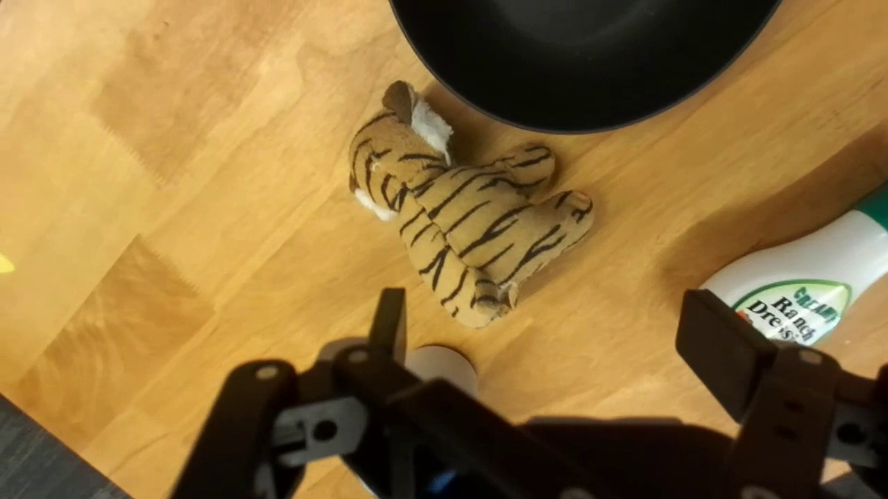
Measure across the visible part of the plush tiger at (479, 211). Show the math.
Physical span ~ 11.4 cm
Endpoints: (381, 113), (538, 270)
Apparent span = sqrt((538 - 381)**2 + (270 - 113)**2) = 222 px
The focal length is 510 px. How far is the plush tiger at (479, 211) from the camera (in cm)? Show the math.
Depth = focal length * physical span / apparent span = 510 * 11.4 / 222 = 26.2 cm
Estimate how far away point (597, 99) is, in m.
0.246
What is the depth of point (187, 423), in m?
0.425
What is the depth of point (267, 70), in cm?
30.9
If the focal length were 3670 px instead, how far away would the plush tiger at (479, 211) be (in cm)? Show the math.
Depth = focal length * physical span / apparent span = 3670 * 11.4 / 222 = 188.5 cm
